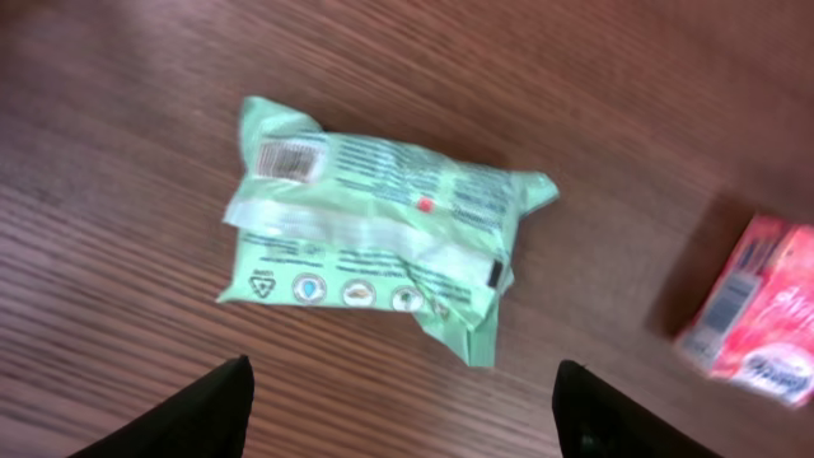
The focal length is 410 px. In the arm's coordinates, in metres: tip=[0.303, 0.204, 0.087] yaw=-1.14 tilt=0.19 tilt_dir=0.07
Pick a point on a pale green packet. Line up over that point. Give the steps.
Pale green packet: pixel (377, 222)
Where the gripper would land: (391, 276)
Offset right in the picture ~ -0.006 m
Offset up in the picture ~ 0.021 m
Picture right, in the arm's axes = (cos(yaw), sin(yaw)) = (cos(-1.14), sin(-1.14)) = (0.418, -0.909)
Picture up, in the arm's axes = (-sin(yaw), cos(yaw)) = (0.909, 0.418)
Move = offset right * picture right + offset up * picture up = -0.006 * (0.418, -0.909) + 0.021 * (0.909, 0.418) = (0.017, 0.014) m
Target = tip + move = (0.303, 0.204) + (0.017, 0.014) = (0.320, 0.218) m
Distance to move = sqrt(0.017**2 + 0.014**2) = 0.022 m
Lined up before moving (within 0.02 m)? 0.022 >= 0.02, so no
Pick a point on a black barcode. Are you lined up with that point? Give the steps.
Black barcode: pixel (730, 300)
Where the gripper would land: (391, 276)
Offset right in the picture ~ 0.149 m
Offset up in the picture ~ -0.018 m
Picture right, in the arm's axes = (cos(yaw), sin(yaw)) = (cos(-1.14), sin(-1.14)) = (0.418, -0.909)
Picture up, in the arm's axes = (-sin(yaw), cos(yaw)) = (0.909, 0.418)
Move = offset right * picture right + offset up * picture up = 0.149 * (0.418, -0.909) + (-0.018) * (0.909, 0.418) = (0.046, -0.143) m
Target = tip + move = (0.303, 0.204) + (0.046, -0.143) = (0.349, 0.061) m
Distance to move = sqrt(0.046**2 + (-0.143)**2) = 0.150 m
Lined up (within 0.02 m)? 0.150 >= 0.02, so no
